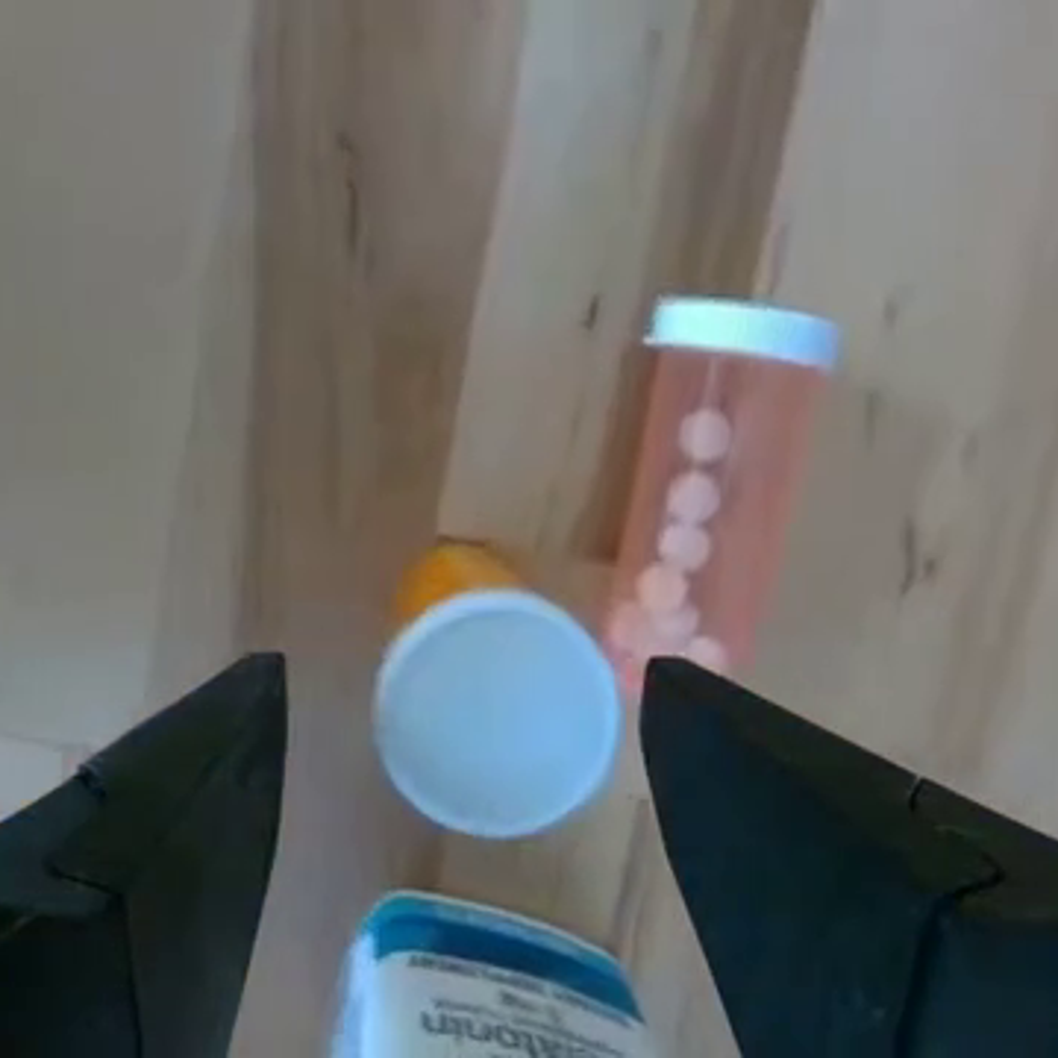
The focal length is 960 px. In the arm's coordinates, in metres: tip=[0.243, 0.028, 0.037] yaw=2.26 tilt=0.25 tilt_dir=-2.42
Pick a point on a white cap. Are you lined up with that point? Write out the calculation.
White cap: pixel (492, 715)
Spot straight below the gripper: (484, 699)
Gap right in the picture: about 0.001 m
Gap up in the picture: about -0.002 m
Picture right, in the arm's axes = (cos(yaw), sin(yaw)) = (cos(2.26), sin(2.26)) = (-0.636, 0.772)
Picture up, in the arm's axes = (-sin(yaw), cos(yaw)) = (-0.772, -0.636)
Move = gap right * picture right + gap up * picture up = 0.001 * (-0.636, 0.772) + (-0.002) * (-0.772, -0.636) = (0.001, 0.002) m
Target = tip + move = (0.243, 0.028) + (0.001, 0.002) = (0.244, 0.030) m
Length of the move = sqrt(0.001^2 + 0.002^2) = 0.002 m
Lined up (within 0.02 m)? 0.002 < 0.02, so yes
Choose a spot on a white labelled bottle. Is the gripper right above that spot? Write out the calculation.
White labelled bottle: pixel (477, 985)
Spot straight below the gripper: (484, 699)
Gap right in the picture: about 0.002 m
Gap up in the picture: about -0.053 m
Picture right, in the arm's axes = (cos(yaw), sin(yaw)) = (cos(2.26), sin(2.26)) = (-0.636, 0.772)
Picture up, in the arm's axes = (-sin(yaw), cos(yaw)) = (-0.772, -0.636)
Move = gap right * picture right + gap up * picture up = 0.002 * (-0.636, 0.772) + (-0.053) * (-0.772, -0.636) = (0.040, 0.035) m
Target = tip + move = (0.243, 0.028) + (0.040, 0.035) = (0.283, 0.063) m
Length of the move = sqrt(0.040^2 + 0.035^2) = 0.053 m
Lined up (within 0.02 m)? 0.053 >= 0.02, so no
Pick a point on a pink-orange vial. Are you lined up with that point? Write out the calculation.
Pink-orange vial: pixel (697, 501)
Spot straight below the gripper: (484, 699)
Gap right in the picture: about 0.039 m
Gap up in the picture: about 0.020 m
Picture right, in the arm's axes = (cos(yaw), sin(yaw)) = (cos(2.26), sin(2.26)) = (-0.636, 0.772)
Picture up, in the arm's axes = (-sin(yaw), cos(yaw)) = (-0.772, -0.636)
Move = gap right * picture right + gap up * picture up = 0.039 * (-0.636, 0.772) + 0.020 * (-0.772, -0.636) = (-0.040, 0.017) m
Target = tip + move = (0.243, 0.028) + (-0.040, 0.017) = (0.203, 0.045) m
Length of the move = sqrt((-0.040)^2 + 0.017^2) = 0.043 m
Lined up (within 0.02 m)? 0.043 >= 0.02, so no
